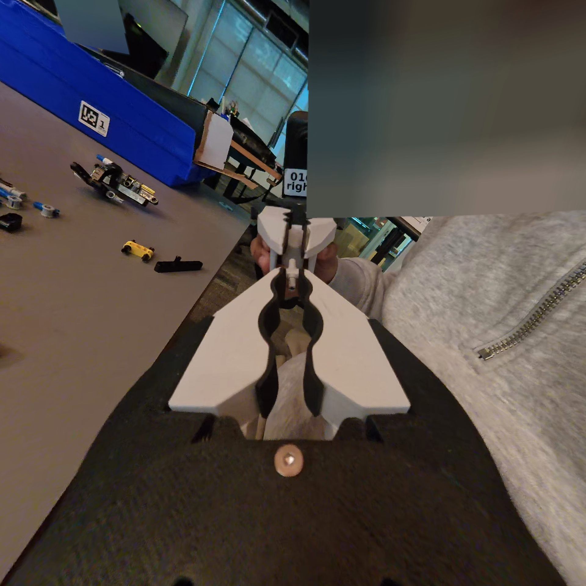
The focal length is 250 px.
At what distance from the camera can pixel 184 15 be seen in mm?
4410

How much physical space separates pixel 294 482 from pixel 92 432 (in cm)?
11.6

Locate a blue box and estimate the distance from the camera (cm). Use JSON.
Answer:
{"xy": [95, 95], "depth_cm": 36.1}

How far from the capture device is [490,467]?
0.174ft

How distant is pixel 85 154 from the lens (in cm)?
33.2

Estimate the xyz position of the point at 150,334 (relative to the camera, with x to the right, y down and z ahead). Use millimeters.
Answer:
(-99, 29, 171)

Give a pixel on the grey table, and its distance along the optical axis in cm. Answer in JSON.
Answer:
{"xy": [79, 333], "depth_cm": 14.4}

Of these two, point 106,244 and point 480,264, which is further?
point 106,244

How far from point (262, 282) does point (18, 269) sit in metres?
0.159

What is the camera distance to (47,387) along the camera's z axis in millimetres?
116

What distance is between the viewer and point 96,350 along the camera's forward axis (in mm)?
142

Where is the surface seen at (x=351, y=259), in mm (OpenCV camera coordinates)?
(84, -48, 350)

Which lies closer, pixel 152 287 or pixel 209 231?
pixel 152 287

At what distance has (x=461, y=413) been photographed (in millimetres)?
63

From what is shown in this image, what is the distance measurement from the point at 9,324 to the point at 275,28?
7055 millimetres

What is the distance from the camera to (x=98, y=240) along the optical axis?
21.5cm

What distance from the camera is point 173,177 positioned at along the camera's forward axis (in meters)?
0.418

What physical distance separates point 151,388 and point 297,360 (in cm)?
19.0

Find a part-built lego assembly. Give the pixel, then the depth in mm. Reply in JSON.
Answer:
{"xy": [117, 185], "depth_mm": 287}

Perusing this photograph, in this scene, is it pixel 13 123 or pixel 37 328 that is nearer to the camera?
pixel 37 328
